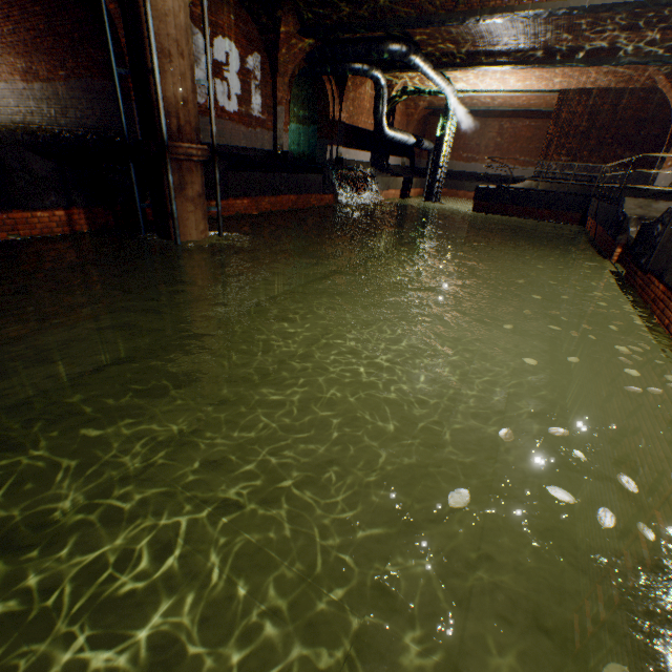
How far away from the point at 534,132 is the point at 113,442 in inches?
1231

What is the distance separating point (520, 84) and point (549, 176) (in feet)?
15.1

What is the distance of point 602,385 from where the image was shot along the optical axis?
6.16 meters

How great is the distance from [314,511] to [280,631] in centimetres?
187

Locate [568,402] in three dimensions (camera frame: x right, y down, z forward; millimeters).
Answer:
(5524, 1584, 7980)

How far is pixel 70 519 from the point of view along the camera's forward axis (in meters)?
5.62

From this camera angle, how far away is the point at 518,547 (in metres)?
5.30

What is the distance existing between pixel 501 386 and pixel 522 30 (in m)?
11.6

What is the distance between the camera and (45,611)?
463cm

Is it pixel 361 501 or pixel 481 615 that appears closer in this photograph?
pixel 481 615

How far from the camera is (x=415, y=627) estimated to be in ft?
14.9

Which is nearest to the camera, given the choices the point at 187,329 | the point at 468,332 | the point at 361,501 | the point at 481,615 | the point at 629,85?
the point at 481,615

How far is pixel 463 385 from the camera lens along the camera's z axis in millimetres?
9953

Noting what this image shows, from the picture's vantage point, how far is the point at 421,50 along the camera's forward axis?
13.3 meters

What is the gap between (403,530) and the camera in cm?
581

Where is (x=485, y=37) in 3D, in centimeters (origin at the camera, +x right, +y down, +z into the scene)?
(520, -1038, 1167)

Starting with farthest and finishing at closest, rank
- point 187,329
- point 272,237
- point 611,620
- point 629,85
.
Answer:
point 629,85, point 272,237, point 187,329, point 611,620

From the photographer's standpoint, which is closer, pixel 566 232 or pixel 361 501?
pixel 361 501

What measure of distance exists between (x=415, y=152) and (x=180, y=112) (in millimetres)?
25929

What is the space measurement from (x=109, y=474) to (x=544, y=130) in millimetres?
31758

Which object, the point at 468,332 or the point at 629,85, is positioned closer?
the point at 468,332

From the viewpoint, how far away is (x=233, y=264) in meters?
10.6

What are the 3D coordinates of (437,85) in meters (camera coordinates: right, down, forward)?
(4.75, -11.75, 15.77)
